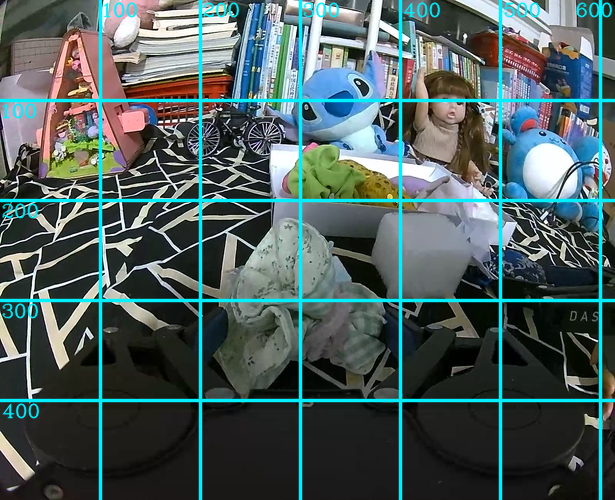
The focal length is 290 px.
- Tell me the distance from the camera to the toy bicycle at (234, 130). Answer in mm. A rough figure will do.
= 471
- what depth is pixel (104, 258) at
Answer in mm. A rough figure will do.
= 198
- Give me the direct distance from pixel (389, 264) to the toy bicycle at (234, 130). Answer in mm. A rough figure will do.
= 390
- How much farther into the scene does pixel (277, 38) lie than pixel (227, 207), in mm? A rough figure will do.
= 139
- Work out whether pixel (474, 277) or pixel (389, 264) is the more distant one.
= pixel (474, 277)
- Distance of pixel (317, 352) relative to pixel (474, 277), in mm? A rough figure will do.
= 182
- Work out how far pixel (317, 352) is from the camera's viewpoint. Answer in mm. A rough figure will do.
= 138
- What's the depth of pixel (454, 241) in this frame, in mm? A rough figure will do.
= 195
